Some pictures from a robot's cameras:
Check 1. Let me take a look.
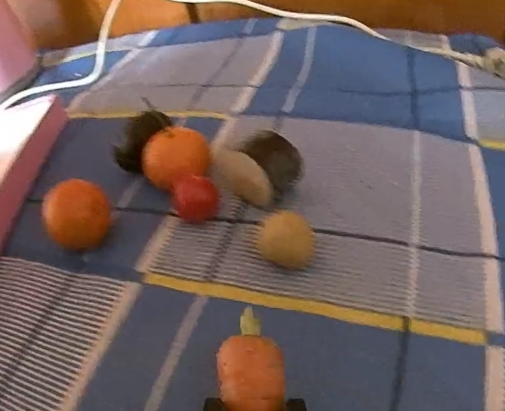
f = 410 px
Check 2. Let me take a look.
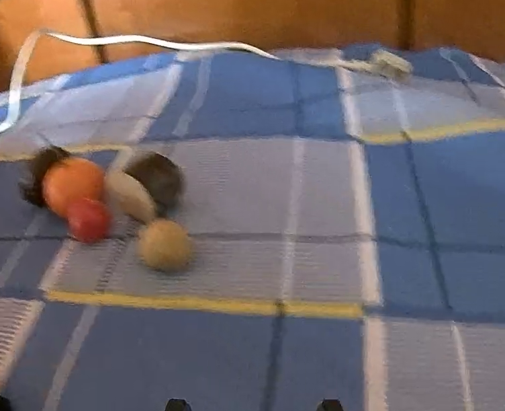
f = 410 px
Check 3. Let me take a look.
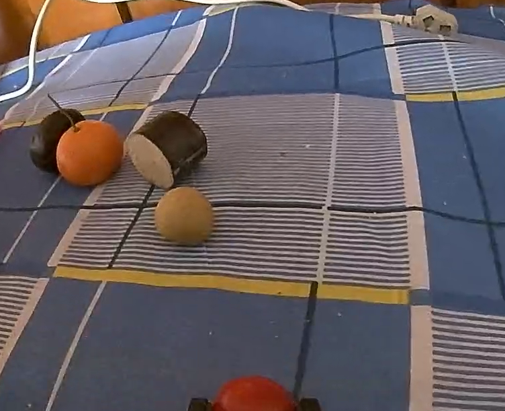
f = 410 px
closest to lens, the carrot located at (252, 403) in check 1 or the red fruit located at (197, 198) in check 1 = The carrot
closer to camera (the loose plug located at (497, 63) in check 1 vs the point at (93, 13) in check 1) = The loose plug located at (497, 63) in check 1
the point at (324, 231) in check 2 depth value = 9 inches
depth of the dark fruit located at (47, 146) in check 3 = 9 inches
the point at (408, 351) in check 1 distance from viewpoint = 6 inches
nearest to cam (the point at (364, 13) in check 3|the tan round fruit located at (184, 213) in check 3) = The tan round fruit located at (184, 213) in check 3
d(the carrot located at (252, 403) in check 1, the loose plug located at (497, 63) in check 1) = 13 inches
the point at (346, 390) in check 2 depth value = 6 inches
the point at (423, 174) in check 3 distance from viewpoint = 8 inches
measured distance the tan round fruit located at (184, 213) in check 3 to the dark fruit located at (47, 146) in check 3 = 5 inches
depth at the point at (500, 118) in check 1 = 10 inches
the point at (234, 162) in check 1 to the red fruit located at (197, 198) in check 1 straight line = 1 inch
